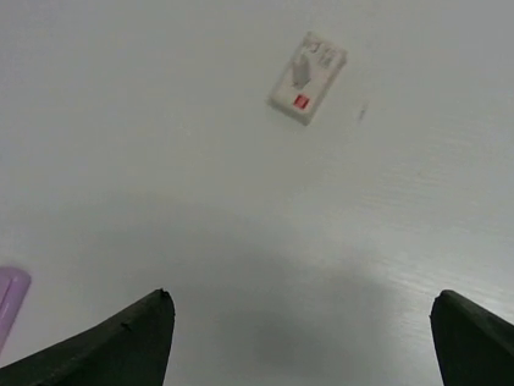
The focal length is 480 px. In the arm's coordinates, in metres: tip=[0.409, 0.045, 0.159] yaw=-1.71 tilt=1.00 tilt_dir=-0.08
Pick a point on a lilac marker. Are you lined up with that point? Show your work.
Lilac marker: pixel (5, 291)
Going straight down, the gripper lands at: (330, 299)
Error right in the image ≈ -0.217 m
Error up in the image ≈ 0.007 m
Image right, in the arm's axes = (cos(yaw), sin(yaw)) = (cos(-1.71), sin(-1.71)) = (-0.139, -0.990)
Image up, in the arm's axes = (-sin(yaw), cos(yaw)) = (0.990, -0.139)
Move = error right · image right + error up · image up = -0.217 · (-0.139, -0.990) + 0.007 · (0.990, -0.139) = (0.037, 0.214) m
New position = tip + move = (0.409, 0.045) + (0.037, 0.214) = (0.446, 0.259) m
Distance to move = √(0.037² + 0.214²) = 0.217 m
Lined up (within 0.02 m)? 0.217 ≥ 0.02, so no
